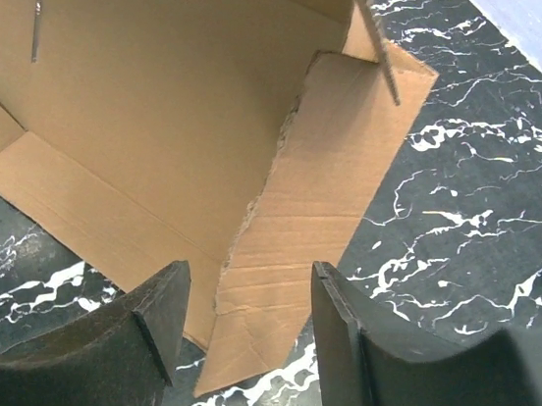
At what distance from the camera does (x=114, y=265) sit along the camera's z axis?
31.1 cm

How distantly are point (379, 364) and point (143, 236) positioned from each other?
0.932ft

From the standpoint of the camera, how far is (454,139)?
1.363 ft

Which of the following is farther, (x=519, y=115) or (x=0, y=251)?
(x=519, y=115)

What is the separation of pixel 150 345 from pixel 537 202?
15.68 inches

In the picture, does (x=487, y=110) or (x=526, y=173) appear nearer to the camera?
(x=526, y=173)

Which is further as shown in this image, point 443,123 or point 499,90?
point 499,90

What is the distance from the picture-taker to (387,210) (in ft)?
1.205

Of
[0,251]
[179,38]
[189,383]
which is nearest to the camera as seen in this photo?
[179,38]

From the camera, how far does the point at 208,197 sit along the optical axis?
29.8 centimetres

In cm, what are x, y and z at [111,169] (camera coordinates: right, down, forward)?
(-12.6, -2.6, 33.6)

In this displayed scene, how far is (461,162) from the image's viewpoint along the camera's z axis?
0.402 metres

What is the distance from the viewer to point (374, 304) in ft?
0.330

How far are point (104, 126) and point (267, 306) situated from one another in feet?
0.664

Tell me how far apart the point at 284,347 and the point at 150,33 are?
208 mm

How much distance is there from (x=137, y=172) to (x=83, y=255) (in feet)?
0.243

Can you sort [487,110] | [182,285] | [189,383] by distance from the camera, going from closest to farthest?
[182,285] < [189,383] < [487,110]

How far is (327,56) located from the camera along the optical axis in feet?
0.447

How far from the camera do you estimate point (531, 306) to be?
33.4 cm

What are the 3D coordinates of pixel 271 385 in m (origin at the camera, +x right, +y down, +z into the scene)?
(0.000, 0.125, 0.286)

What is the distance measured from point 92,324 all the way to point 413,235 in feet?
1.023

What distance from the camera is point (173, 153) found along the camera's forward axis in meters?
0.299

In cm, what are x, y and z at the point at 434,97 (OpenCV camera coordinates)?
(16.8, -10.8, 44.2)
